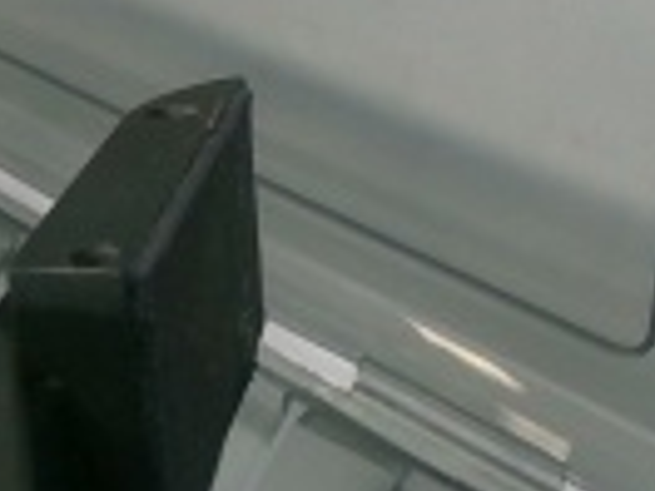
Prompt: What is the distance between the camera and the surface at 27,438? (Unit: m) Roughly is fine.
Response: The surface at 27,438 sits about 0.07 meters away.

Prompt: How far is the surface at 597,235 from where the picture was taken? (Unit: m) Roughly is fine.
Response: Maybe 0.10 meters.

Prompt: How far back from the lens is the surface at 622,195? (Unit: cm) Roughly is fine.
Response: It's roughly 10 centimeters from the lens.

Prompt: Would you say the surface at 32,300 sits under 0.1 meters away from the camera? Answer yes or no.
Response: Yes

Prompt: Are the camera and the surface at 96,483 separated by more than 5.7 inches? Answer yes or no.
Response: No

